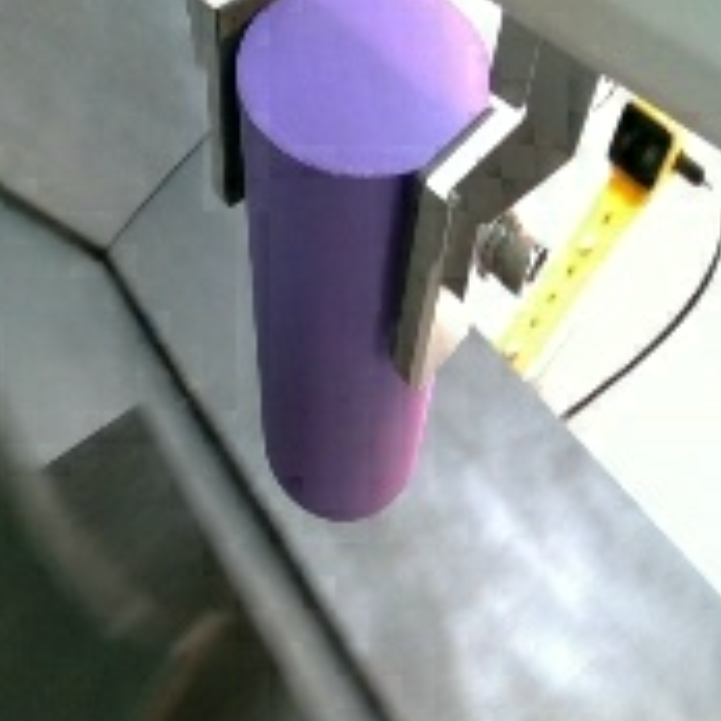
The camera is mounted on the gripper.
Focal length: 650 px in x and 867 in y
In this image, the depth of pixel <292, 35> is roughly 12.7 centimeters.
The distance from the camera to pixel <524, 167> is 10.6 centimeters.
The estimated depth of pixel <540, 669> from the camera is 33.2 centimeters.
